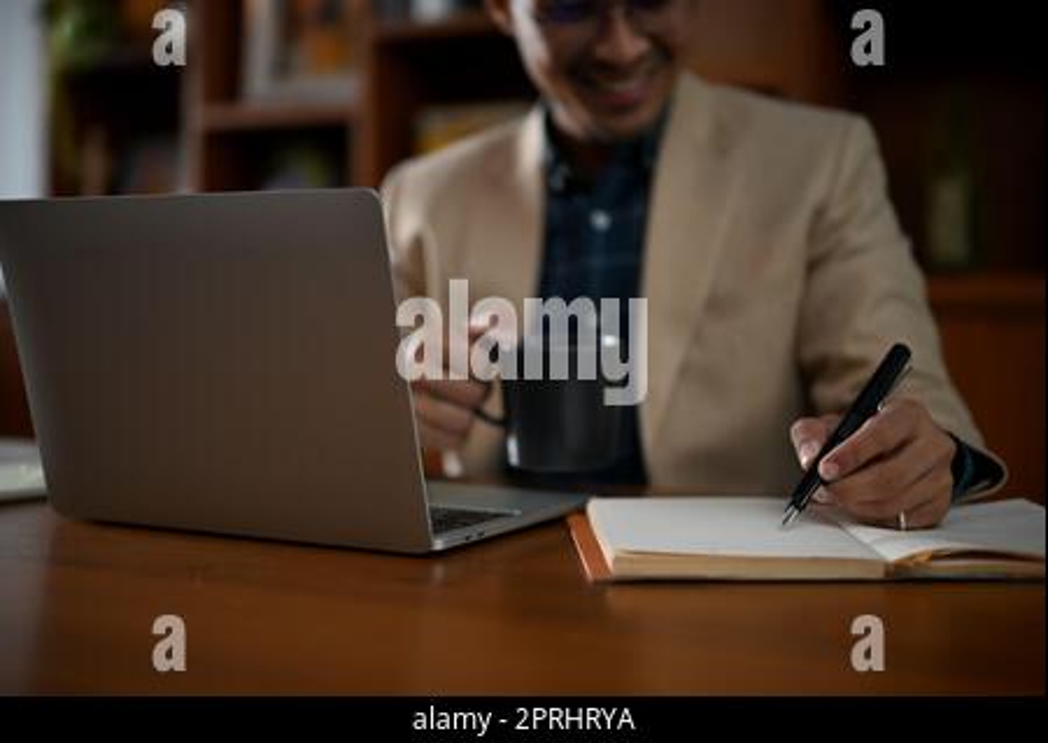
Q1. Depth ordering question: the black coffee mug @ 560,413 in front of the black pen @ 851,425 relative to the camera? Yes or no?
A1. no

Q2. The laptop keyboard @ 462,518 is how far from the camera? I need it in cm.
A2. Somewhere near 104.9 cm.

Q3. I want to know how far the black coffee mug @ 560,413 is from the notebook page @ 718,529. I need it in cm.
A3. Looks like 20.9 cm.

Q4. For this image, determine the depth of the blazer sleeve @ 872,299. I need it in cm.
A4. Its depth is about 142.6 cm.

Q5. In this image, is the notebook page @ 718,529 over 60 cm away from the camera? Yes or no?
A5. yes

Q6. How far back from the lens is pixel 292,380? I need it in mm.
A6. Maybe 954 mm.

